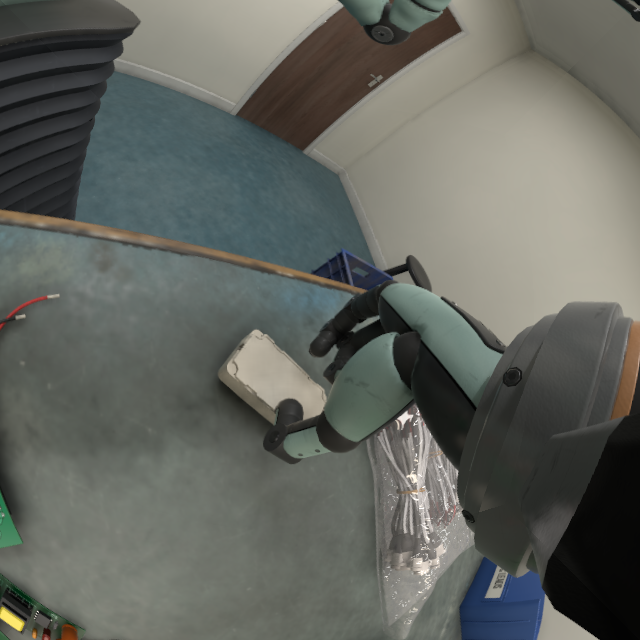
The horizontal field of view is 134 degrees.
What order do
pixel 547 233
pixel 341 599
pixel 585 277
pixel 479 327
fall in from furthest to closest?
pixel 547 233, pixel 585 277, pixel 341 599, pixel 479 327

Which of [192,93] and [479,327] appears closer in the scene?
[479,327]

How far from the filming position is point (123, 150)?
91.7 cm

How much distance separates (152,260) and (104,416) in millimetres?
97

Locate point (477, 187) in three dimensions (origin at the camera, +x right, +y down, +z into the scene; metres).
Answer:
(1.227, -1.032, 1.706)

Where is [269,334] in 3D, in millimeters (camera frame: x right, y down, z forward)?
(-36, 10, 192)

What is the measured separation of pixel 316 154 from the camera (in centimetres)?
238.9

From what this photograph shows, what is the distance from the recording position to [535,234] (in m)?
1.407

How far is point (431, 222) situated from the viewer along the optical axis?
198.7cm

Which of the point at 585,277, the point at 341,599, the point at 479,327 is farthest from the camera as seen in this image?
the point at 585,277

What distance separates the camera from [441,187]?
1.923m

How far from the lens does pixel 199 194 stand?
119.5 cm

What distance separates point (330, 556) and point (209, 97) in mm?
2522

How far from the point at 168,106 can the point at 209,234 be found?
1.171 metres

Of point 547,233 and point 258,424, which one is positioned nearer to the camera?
point 258,424

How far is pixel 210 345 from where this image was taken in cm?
15.5

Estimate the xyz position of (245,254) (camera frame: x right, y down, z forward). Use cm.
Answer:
(-36.4, -32.0, 127.4)

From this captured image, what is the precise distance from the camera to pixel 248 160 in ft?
5.325

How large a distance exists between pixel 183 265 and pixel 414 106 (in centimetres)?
288.8

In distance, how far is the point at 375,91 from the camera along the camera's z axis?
1.772m

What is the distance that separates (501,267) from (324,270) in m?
1.334

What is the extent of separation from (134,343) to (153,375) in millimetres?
20

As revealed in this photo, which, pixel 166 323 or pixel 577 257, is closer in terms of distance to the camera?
pixel 166 323
